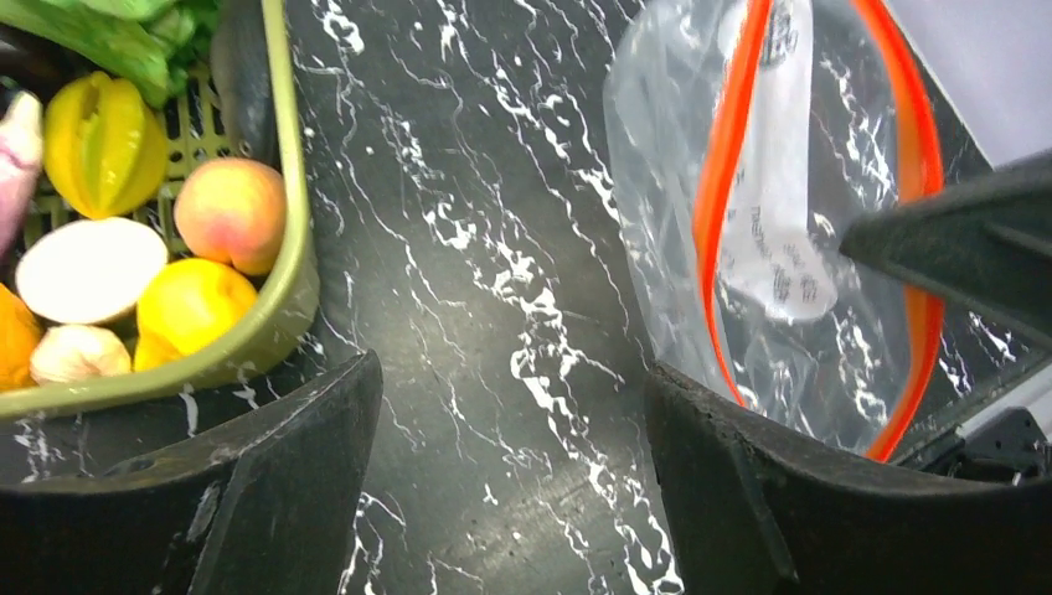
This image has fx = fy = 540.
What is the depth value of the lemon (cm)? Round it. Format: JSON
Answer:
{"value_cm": 30}
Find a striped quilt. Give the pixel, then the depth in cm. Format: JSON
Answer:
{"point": null, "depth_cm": null}
